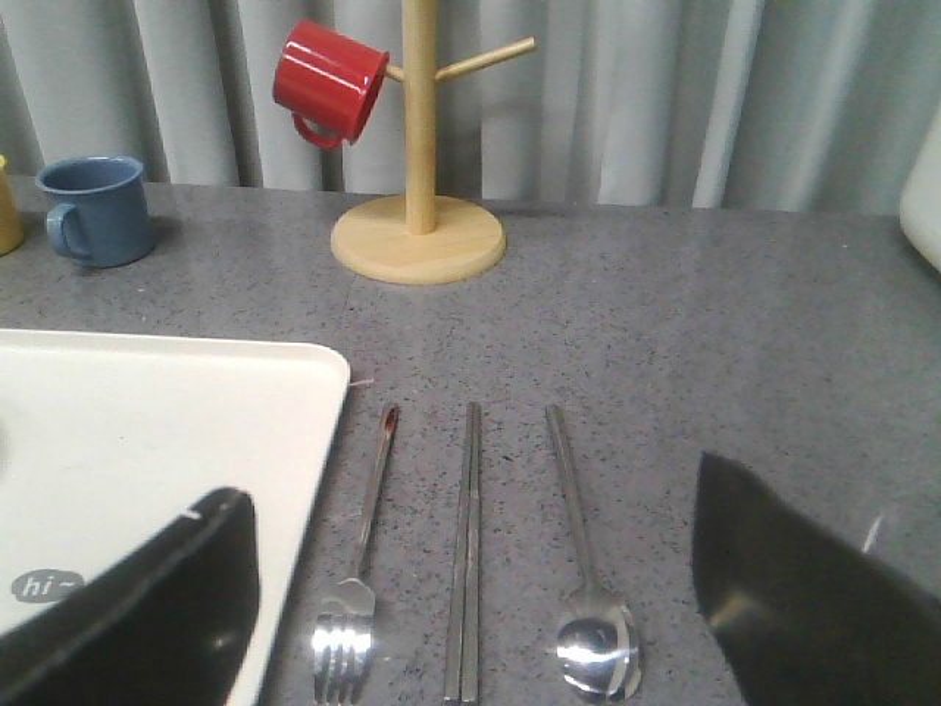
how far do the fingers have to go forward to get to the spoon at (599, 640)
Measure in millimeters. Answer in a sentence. Counting only the direction the gripper points, the spoon at (599, 640) is ahead of the jaw tips by 154 millimeters.
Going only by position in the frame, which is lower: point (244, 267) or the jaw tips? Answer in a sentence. In the frame, the jaw tips appear lower than point (244, 267).
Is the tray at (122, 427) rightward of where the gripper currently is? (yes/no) No.
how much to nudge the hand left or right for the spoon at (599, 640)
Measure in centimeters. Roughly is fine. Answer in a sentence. Centering the tool tip on the spoon at (599, 640) calls for a sideways translation of 5 centimeters to the right.
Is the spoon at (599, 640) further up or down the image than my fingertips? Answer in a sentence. The spoon at (599, 640) is further down in the image.
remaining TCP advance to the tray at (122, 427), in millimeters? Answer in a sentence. The remaining forward travel before the fingers are even with the tray at (122, 427) is 275 millimeters.
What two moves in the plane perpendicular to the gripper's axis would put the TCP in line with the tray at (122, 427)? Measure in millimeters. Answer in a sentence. Aligning the claw with the tray at (122, 427) in gripper coordinates takes 202 millimeters to the left and 125 millimeters down.
